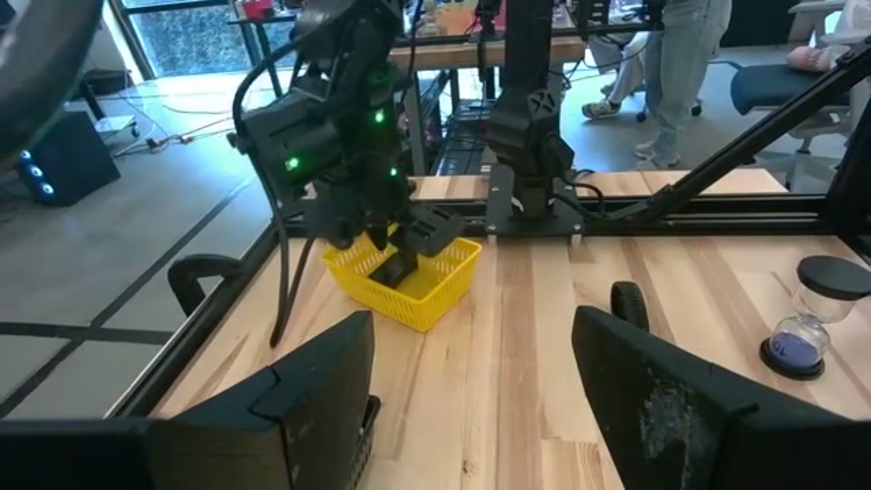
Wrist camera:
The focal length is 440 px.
end effector tip to the sand timer at (833, 278) distance (cm) ... 36.2
hand lateral shift for the yellow bin at (415, 304) (cm; count right as positive) ... -3.3
gripper advance to level with the yellow bin at (415, 304) (cm) ... 28.8
